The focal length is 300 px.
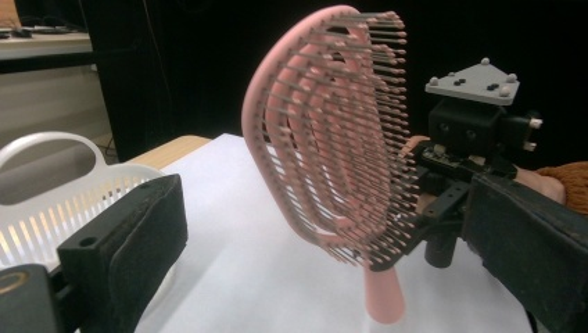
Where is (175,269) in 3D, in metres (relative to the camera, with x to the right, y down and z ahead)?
(-0.120, 0.104, 0.302)

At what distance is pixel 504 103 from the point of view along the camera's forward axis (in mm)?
184

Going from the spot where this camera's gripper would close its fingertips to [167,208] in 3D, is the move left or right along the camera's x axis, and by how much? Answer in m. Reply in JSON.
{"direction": "left", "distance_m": 0.043}

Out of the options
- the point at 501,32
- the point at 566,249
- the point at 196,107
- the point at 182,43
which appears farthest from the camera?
the point at 196,107

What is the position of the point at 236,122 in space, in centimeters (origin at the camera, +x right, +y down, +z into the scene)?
(-28.2, -21.3, 145.9)

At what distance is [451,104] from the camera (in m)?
0.217

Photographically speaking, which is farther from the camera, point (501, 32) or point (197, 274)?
point (501, 32)

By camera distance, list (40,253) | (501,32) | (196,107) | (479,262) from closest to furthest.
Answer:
(40,253), (479,262), (501,32), (196,107)

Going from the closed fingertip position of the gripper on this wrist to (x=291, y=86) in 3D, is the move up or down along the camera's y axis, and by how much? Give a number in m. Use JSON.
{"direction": "up", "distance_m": 0.039}

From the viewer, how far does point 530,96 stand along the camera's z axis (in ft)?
3.062

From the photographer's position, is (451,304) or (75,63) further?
(75,63)

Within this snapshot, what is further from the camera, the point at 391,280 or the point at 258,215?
the point at 258,215

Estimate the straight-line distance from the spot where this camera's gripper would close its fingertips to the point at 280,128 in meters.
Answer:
0.030

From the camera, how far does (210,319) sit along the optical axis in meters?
0.259

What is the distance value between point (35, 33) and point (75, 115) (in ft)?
1.330

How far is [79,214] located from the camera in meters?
0.267

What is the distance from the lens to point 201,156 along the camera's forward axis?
1.760 feet

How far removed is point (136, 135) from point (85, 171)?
633mm

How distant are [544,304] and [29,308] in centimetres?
9.9

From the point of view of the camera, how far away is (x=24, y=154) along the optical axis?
128.8 centimetres

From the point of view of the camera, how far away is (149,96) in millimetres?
1358

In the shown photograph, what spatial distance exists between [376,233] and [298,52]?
0.328ft

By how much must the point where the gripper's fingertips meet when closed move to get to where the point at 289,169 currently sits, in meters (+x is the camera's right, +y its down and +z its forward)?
(-0.012, -0.006, 0.021)

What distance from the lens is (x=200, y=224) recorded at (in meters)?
0.370

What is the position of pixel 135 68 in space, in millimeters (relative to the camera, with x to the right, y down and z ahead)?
(-672, -413, 1261)

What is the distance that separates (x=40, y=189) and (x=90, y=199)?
1657 mm

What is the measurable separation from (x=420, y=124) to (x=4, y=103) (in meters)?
1.616
